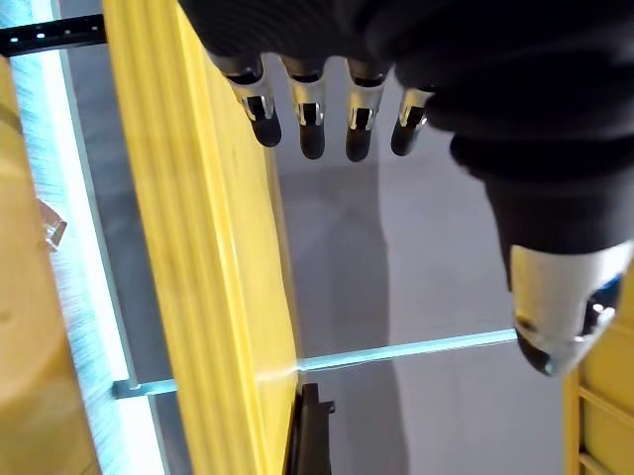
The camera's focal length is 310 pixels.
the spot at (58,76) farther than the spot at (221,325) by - 55.3 centimeters
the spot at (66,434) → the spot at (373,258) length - 74.8 centimeters
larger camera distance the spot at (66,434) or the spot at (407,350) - the spot at (407,350)
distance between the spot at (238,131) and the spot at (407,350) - 85.5 centimeters
